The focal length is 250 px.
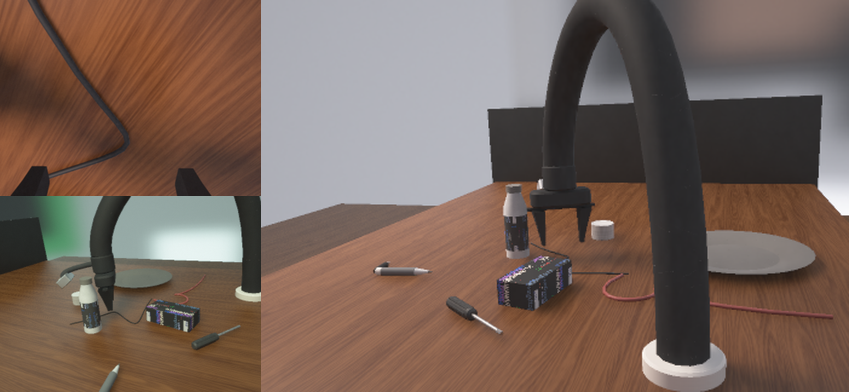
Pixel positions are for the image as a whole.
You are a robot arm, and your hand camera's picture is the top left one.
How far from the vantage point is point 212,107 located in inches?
5.50

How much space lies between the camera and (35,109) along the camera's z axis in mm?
136

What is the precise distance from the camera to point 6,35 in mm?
109

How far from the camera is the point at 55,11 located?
0.10 meters

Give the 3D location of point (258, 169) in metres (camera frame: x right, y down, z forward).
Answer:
(0.088, 0.049, 0.175)

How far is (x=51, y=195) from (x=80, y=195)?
0.02 meters

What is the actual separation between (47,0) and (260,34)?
0.312ft

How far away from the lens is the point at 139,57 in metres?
0.12

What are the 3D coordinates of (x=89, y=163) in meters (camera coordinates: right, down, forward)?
(-0.027, 0.043, 0.161)

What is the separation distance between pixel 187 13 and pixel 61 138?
10.1cm

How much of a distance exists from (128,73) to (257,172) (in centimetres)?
12.3

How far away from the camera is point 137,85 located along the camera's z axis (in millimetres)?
129

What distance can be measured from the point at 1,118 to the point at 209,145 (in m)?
0.13

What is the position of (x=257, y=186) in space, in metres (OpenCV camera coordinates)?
(0.094, 0.066, 0.188)

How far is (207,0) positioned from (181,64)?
0.101 ft

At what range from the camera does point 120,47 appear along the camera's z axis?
115 millimetres

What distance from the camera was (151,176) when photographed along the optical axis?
177 mm

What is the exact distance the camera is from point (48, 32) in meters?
0.11
